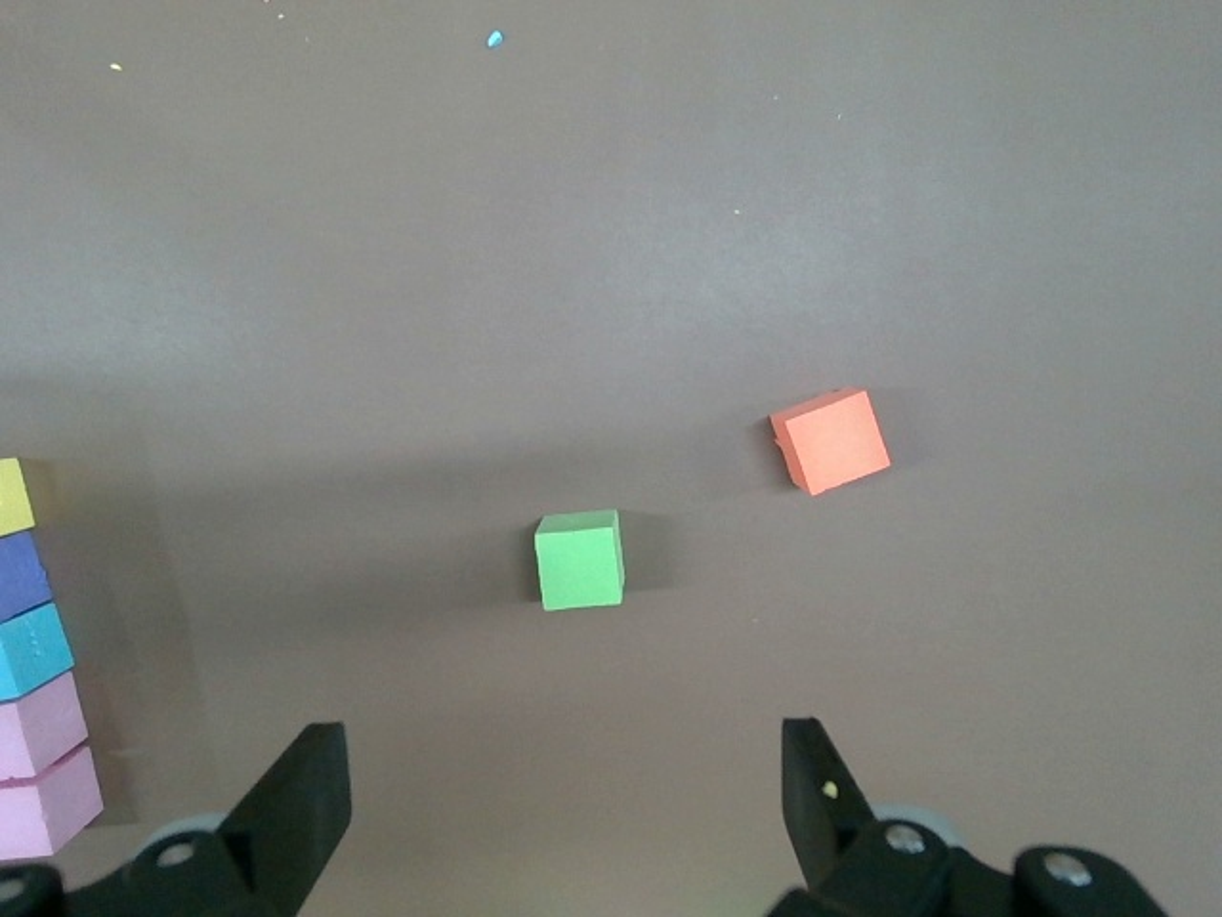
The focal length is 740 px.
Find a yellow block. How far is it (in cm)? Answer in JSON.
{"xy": [14, 497], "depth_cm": 60.1}
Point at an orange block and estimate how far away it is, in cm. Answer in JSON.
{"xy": [829, 438], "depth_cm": 53.0}
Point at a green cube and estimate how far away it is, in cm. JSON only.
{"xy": [579, 553], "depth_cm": 54.8}
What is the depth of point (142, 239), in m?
0.577
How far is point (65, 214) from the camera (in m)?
0.575
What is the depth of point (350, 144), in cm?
56.3
